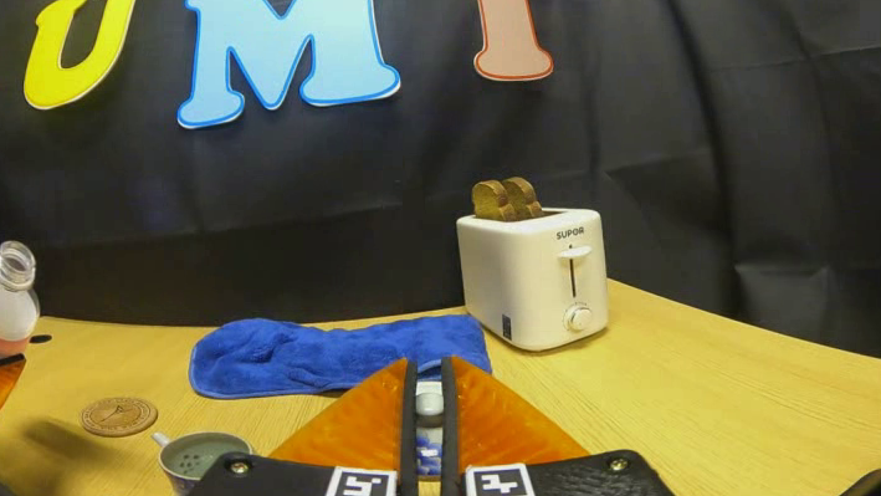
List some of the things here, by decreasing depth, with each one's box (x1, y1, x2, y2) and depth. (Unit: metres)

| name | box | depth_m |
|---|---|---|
| blue towel | [189, 315, 491, 399] | 0.415 |
| white toaster | [457, 208, 609, 351] | 0.409 |

